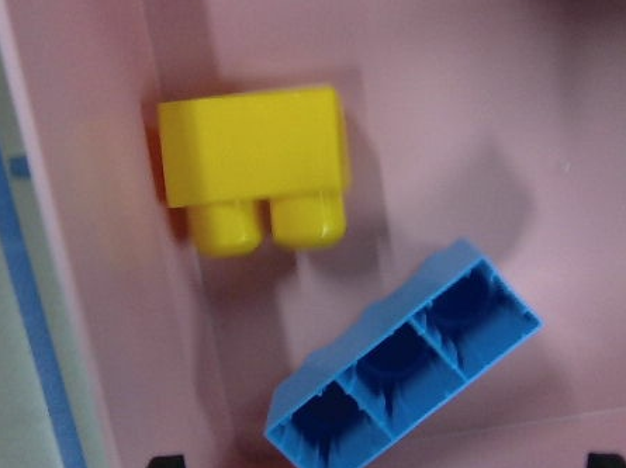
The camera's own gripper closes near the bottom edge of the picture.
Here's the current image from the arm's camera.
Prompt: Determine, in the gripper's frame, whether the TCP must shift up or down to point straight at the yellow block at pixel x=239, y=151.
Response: up

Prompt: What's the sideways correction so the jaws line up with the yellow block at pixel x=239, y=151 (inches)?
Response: left 2.0 inches

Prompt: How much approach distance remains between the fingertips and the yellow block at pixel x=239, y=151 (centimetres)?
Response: 9.5 centimetres

